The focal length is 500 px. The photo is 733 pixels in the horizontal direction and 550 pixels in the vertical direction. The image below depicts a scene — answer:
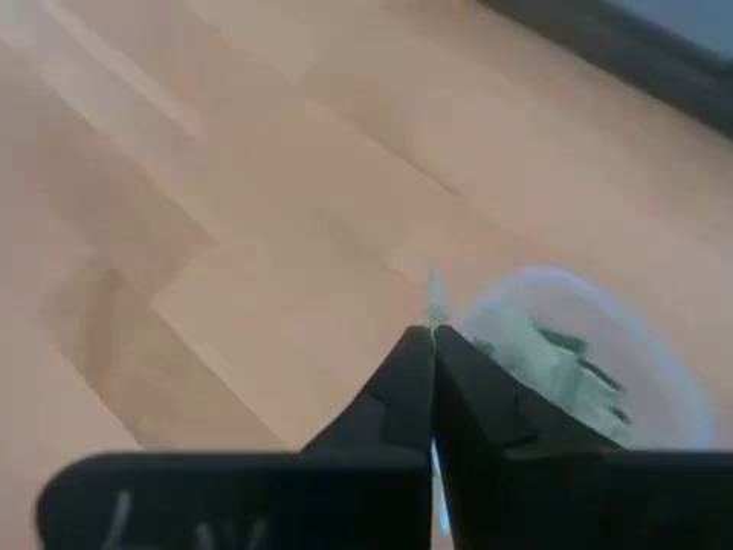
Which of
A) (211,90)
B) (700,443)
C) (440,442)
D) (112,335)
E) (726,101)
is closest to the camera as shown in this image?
(440,442)

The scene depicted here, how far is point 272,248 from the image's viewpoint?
0.795 ft

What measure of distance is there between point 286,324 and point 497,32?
0.596 feet

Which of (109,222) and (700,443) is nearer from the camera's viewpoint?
(700,443)

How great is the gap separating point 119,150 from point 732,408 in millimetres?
317

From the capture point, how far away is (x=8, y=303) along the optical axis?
0.853 ft

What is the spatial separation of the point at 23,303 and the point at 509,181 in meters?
0.25

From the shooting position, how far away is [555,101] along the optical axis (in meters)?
0.23

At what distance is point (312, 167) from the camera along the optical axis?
251 millimetres

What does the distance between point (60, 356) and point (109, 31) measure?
199mm

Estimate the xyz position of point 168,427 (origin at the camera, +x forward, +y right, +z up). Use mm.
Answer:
(224, -89, -68)

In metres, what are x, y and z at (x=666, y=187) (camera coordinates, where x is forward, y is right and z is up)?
(0.215, 0.133, 0.039)

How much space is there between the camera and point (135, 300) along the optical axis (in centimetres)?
24.7

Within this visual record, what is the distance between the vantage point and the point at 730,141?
216mm

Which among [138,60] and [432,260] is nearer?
[432,260]

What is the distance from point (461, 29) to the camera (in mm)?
256

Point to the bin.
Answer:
(578, 355)

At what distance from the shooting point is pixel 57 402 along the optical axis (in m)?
0.24
